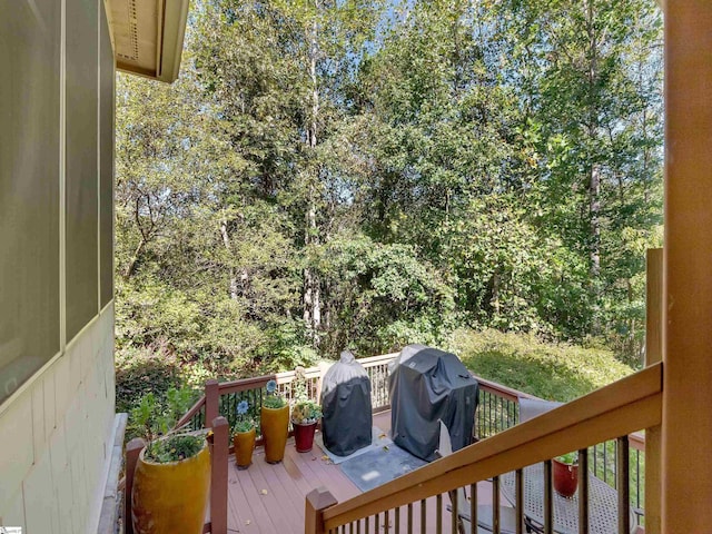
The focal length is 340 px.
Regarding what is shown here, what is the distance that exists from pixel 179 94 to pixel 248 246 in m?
3.10

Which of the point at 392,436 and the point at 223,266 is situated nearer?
the point at 392,436

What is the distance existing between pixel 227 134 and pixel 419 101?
445 cm

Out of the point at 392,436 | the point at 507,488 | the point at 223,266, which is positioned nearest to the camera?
the point at 507,488

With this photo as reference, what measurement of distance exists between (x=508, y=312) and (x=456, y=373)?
13.6ft

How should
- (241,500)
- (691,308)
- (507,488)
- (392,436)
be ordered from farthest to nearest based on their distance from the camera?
1. (392,436)
2. (241,500)
3. (507,488)
4. (691,308)

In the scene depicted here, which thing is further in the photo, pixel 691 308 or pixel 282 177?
pixel 282 177

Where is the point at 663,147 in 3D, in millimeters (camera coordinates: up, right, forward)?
(186, 478, 531)

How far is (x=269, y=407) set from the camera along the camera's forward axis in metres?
3.93

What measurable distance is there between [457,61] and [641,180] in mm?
4989

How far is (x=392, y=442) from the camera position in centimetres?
439

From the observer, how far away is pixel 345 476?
3.73 metres

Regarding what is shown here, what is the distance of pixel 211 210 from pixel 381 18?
6.22 meters

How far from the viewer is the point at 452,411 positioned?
156 inches

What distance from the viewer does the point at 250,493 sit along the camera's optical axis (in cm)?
341

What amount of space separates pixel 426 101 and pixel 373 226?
10.3ft

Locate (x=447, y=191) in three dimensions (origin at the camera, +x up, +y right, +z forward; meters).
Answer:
(1.78, 2.17, 8.09)

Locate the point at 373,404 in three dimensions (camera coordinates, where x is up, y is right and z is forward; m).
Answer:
(-2.15, 0.27, 5.35)

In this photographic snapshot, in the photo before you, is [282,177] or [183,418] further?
[282,177]

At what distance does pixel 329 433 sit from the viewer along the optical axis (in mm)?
4176

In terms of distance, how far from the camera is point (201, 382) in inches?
242

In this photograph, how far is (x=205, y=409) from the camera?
3.73m

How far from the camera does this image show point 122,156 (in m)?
5.92
